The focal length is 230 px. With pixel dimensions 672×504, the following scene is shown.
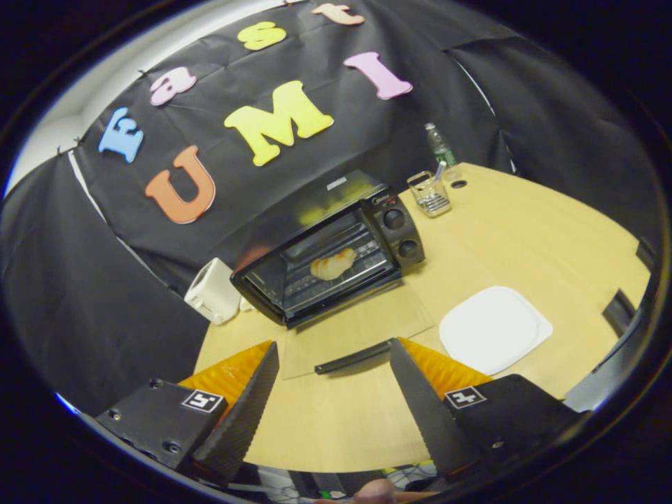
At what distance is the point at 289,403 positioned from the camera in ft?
1.007

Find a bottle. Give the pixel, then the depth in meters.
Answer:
(439, 145), 0.587 meters

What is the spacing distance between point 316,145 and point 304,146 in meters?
0.043

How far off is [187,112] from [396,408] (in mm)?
1229

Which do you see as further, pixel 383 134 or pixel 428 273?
pixel 383 134

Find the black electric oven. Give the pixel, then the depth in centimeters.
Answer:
[336, 259], 48.1 centimeters

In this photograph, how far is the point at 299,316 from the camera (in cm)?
45.0

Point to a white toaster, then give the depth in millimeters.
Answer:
[210, 291], 598 millimeters

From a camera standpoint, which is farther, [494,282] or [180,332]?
[180,332]

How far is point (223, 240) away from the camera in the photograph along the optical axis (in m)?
0.863

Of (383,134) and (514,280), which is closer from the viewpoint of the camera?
(514,280)

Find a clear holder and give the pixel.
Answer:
(430, 192)

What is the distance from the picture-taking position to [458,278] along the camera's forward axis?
360mm

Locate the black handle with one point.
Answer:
[353,358]

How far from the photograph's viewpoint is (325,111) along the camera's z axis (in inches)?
28.21

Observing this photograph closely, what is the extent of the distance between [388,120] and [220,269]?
881 mm

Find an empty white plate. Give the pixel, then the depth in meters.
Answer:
[495, 329], 0.240 meters

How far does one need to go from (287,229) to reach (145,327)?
882mm

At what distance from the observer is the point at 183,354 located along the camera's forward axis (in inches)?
29.20

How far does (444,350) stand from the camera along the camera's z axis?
269 mm

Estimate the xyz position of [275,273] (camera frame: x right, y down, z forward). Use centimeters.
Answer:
(-14.0, 5.6, 51.1)

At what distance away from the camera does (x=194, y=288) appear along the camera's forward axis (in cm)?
60.5

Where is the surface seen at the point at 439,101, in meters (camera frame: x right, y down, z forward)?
(0.450, -0.734, 0.681)
